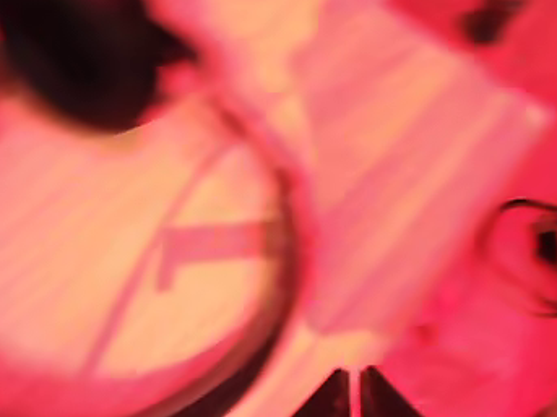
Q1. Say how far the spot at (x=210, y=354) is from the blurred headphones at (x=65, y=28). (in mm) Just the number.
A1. 122

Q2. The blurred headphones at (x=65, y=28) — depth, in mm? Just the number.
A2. 260

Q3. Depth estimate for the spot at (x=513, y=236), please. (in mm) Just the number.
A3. 454

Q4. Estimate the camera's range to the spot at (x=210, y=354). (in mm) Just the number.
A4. 256

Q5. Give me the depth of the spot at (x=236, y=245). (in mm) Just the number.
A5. 278

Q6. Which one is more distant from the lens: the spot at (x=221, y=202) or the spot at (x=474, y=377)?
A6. spot at (x=474, y=377)

